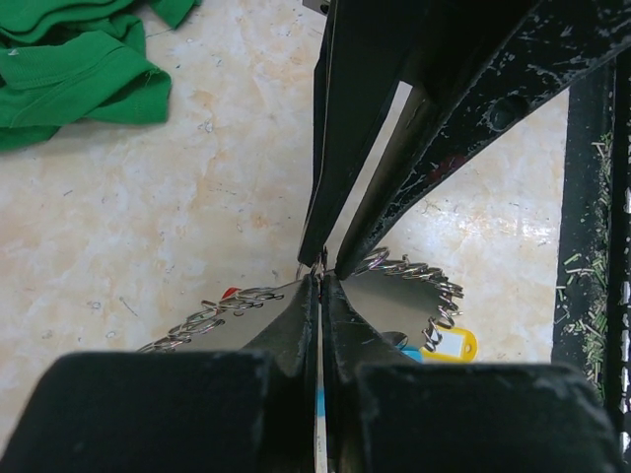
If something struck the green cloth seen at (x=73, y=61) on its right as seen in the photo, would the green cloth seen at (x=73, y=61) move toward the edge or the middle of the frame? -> The edge.
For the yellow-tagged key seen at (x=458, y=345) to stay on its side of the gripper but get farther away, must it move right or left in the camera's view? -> Right.
